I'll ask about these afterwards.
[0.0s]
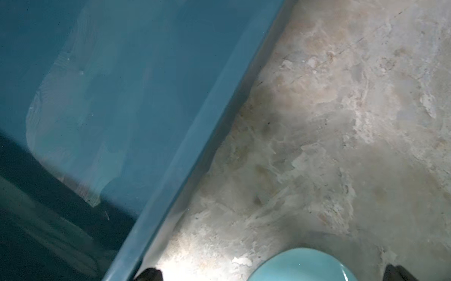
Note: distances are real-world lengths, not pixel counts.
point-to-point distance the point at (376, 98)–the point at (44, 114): 21.1 cm
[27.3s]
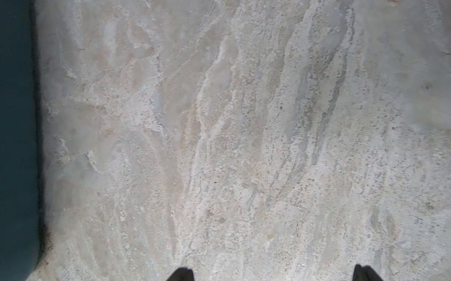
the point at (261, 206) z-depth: 22.2 cm
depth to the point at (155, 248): 25.3 cm
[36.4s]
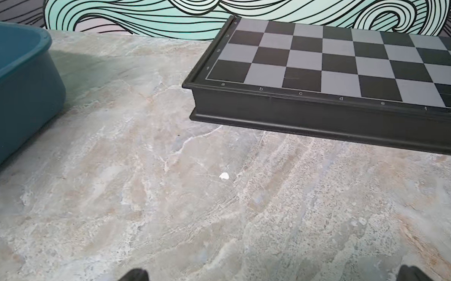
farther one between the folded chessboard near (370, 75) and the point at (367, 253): The folded chessboard near (370, 75)
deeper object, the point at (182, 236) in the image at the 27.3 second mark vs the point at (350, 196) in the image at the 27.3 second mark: The point at (182, 236) in the image at the 27.3 second mark
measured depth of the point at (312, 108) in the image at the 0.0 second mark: 15.0 cm
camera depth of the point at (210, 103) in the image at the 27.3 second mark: 24.3 cm
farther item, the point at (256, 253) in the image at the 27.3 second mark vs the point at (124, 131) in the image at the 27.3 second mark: The point at (124, 131) in the image at the 27.3 second mark
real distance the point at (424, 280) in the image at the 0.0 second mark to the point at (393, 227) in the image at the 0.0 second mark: 2.9 cm
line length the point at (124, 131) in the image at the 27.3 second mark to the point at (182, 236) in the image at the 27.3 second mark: 11.1 cm
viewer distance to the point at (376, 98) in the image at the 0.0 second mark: 14.1 cm
